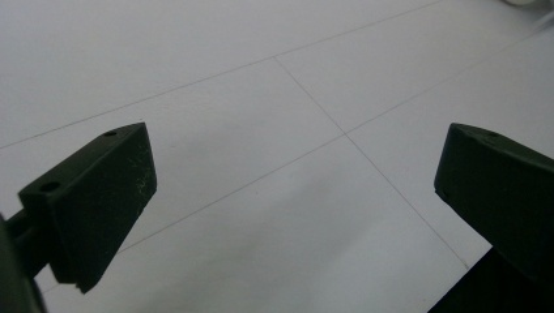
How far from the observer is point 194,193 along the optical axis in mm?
163

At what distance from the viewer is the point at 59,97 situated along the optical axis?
18.7 cm

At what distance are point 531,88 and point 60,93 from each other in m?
0.383

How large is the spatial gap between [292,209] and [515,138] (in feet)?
0.627

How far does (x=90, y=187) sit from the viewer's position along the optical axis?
62 millimetres

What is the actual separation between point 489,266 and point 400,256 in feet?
0.180

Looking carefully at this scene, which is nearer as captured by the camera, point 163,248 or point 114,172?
point 114,172

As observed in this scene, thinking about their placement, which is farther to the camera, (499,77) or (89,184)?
(499,77)

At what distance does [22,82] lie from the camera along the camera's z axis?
19.0 cm

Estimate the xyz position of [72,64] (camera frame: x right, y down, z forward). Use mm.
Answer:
(-149, -67, 204)

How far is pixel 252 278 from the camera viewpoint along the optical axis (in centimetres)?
14.2

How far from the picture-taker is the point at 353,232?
0.162 metres

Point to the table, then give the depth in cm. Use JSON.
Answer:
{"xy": [261, 78], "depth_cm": 22.1}

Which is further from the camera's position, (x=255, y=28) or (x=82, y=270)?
(x=255, y=28)

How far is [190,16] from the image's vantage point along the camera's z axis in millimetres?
253

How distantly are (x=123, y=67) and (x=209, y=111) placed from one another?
77 mm

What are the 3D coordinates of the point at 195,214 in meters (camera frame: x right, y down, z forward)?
(-0.045, 0.032, 0.156)

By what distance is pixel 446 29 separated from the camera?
293 millimetres
